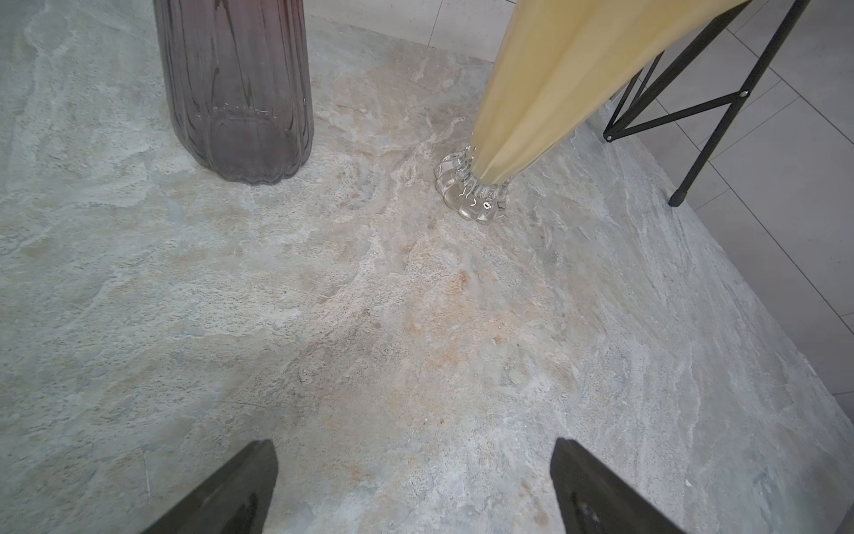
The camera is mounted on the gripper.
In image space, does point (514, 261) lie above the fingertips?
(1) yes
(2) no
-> 1
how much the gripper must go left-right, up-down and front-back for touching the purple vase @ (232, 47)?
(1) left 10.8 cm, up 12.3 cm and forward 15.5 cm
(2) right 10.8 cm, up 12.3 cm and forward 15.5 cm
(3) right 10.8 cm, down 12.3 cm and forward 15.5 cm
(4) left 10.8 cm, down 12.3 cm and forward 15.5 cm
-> 1
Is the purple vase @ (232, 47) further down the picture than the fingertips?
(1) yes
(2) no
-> 2
